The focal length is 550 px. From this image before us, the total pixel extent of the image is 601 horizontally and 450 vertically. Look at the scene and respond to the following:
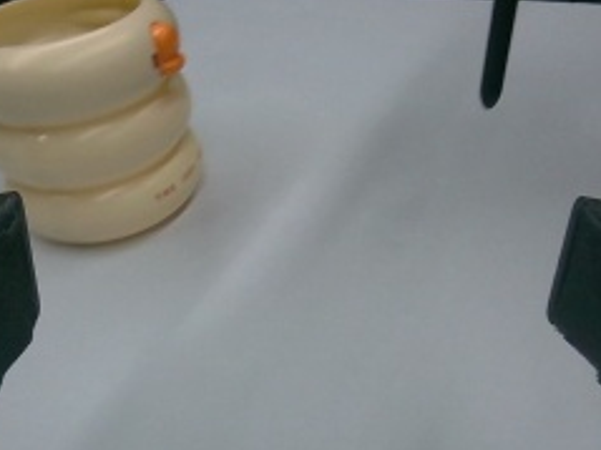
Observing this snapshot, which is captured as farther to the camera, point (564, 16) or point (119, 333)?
point (564, 16)

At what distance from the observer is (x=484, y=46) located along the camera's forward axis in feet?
1.384

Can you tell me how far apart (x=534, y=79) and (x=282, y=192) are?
201 millimetres

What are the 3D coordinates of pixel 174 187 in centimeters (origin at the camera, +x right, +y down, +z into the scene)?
(-6.2, -1.8, 26.4)

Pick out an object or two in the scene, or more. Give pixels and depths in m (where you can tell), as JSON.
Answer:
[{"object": "brush handle", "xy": [499, 23]}, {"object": "holder", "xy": [79, 114], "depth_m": 0.218}]

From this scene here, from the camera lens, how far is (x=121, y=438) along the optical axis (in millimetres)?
184

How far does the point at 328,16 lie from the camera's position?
0.492 meters

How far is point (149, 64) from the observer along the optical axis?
22.5cm

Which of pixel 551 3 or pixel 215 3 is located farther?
pixel 215 3

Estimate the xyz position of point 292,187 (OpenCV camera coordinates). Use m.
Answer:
(-0.005, -0.020, 0.296)

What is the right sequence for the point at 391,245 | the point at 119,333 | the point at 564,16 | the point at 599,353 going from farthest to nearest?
the point at 564,16, the point at 391,245, the point at 119,333, the point at 599,353

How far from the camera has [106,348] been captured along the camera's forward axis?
21.5cm

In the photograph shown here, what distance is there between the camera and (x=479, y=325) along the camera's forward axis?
0.712 ft

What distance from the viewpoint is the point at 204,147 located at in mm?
334

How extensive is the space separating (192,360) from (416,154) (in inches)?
6.95

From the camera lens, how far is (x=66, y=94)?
209 mm

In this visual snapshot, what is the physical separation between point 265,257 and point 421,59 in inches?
9.22

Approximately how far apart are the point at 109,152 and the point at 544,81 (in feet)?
0.941
